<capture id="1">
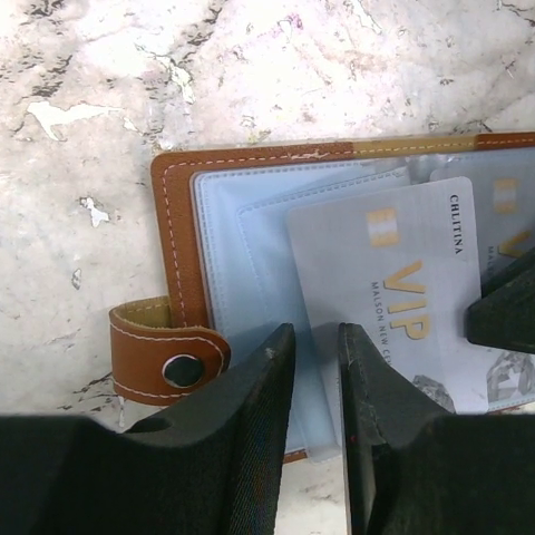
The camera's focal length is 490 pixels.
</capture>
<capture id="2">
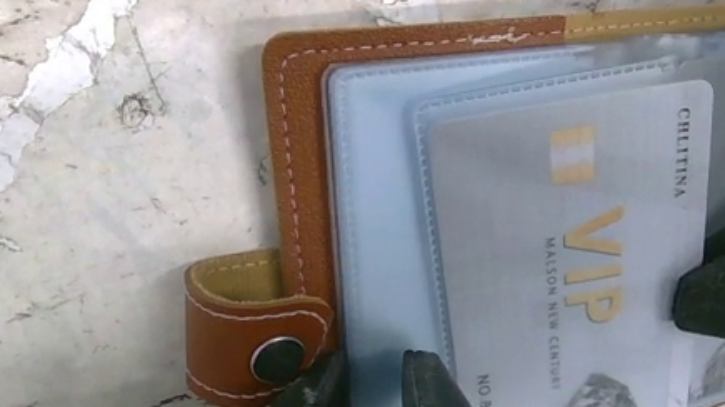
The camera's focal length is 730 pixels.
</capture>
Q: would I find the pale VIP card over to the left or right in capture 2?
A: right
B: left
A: A
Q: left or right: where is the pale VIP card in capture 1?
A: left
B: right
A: B
